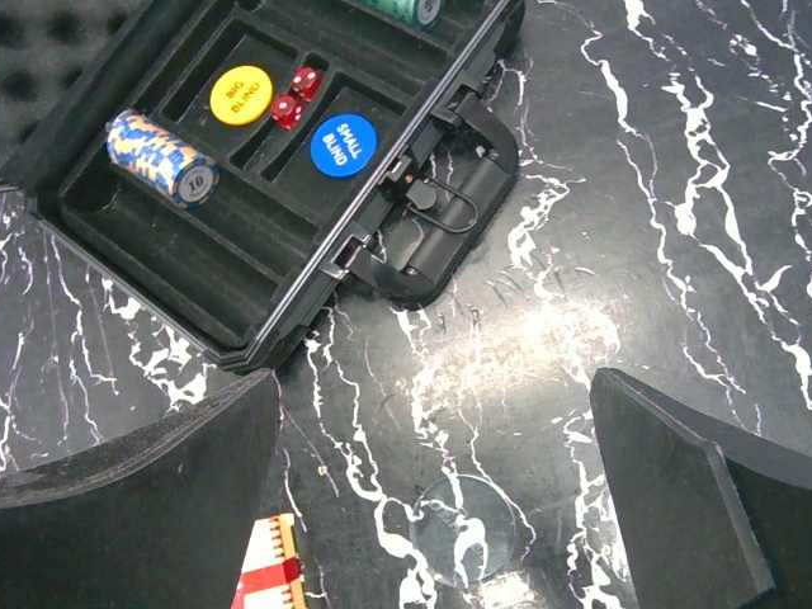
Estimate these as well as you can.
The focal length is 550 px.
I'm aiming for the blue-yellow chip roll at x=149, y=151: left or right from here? left
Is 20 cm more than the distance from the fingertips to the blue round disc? Nope
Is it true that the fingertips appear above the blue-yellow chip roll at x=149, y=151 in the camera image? Nope
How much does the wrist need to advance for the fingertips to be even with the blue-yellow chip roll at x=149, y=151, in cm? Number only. 24
